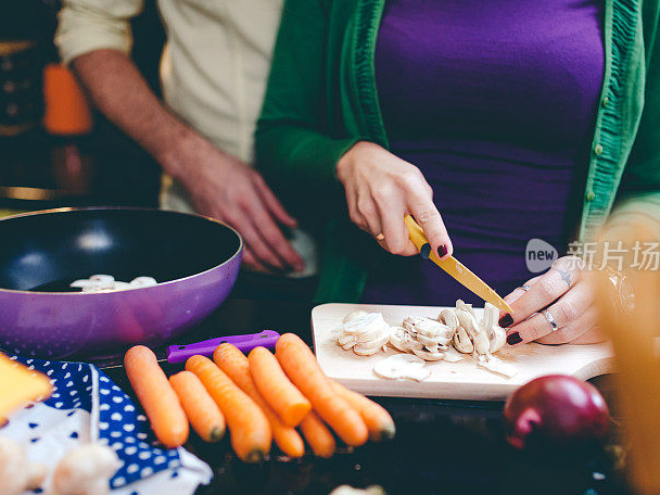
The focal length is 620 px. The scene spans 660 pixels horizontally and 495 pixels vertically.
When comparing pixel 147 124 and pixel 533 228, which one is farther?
pixel 147 124

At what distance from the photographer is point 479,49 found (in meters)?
1.06

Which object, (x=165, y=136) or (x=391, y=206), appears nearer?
(x=391, y=206)

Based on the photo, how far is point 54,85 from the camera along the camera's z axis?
217 centimetres

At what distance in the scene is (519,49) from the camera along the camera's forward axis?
105 centimetres

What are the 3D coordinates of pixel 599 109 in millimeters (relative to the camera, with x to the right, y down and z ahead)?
(471, -242, 1083)

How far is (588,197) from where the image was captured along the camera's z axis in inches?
43.9

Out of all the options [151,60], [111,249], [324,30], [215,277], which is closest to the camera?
[215,277]

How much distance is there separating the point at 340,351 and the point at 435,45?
0.56 m

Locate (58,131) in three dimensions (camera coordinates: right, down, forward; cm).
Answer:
(-97, -41, 223)

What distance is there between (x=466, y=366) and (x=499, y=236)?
1.31 ft

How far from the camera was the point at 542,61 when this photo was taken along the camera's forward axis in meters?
1.05

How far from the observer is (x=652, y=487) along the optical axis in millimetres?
503

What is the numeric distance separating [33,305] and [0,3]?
2.00 meters

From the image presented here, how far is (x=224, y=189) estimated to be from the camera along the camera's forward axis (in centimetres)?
127

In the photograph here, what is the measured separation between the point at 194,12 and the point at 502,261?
0.83m

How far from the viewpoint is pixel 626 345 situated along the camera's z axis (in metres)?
0.52

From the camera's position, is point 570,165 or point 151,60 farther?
point 151,60

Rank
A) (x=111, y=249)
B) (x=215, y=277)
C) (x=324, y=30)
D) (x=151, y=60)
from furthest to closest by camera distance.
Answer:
(x=151, y=60)
(x=324, y=30)
(x=111, y=249)
(x=215, y=277)

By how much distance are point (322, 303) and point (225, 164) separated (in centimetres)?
40

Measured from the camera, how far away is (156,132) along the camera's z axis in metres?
1.37

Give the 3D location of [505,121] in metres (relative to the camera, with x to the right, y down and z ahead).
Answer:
(0.31, -0.22, 1.09)

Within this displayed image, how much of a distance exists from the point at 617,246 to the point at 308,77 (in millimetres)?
654
